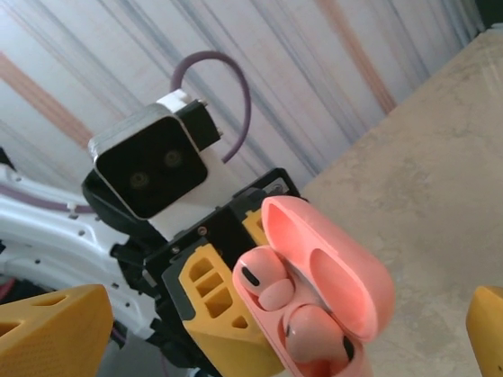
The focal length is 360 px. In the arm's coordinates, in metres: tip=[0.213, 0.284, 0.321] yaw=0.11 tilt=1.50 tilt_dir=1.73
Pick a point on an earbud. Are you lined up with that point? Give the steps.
Earbud: at (315, 337)
Where the gripper would land if it went straight down: (305, 317)
Error right in the picture ≈ 0.001 m
Error up in the picture ≈ -0.004 m
Picture right, in the arm's axes = (cos(yaw), sin(yaw)) = (cos(0.11), sin(0.11)) = (0.994, 0.110)
Picture up, in the arm's axes = (-sin(yaw), cos(yaw)) = (-0.110, 0.994)
Move = error right * picture right + error up * picture up = 0.001 * (0.994, 0.110) + (-0.004) * (-0.110, 0.994) = (0.001, -0.004) m
Target = tip + move = (0.213, 0.284) + (0.001, -0.004) = (0.214, 0.280) m
Length of the move = sqrt(0.001^2 + (-0.004)^2) = 0.004 m
Lined up (within 0.02 m)? 0.004 < 0.02, so yes
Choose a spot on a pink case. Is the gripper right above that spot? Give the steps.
Pink case: at (325, 261)
Where the gripper would land if it went straight down: (305, 317)
Error right in the picture ≈ 0.009 m
Error up in the picture ≈ 0.014 m
Picture right, in the arm's axes = (cos(yaw), sin(yaw)) = (cos(0.11), sin(0.11)) = (0.994, 0.110)
Picture up, in the arm's axes = (-sin(yaw), cos(yaw)) = (-0.110, 0.994)
Move = error right * picture right + error up * picture up = 0.009 * (0.994, 0.110) + 0.014 * (-0.110, 0.994) = (0.007, 0.015) m
Target = tip + move = (0.213, 0.284) + (0.007, 0.015) = (0.220, 0.299) m
Length of the move = sqrt(0.007^2 + 0.015^2) = 0.017 m
Lined up (within 0.02 m)? 0.017 < 0.02, so yes
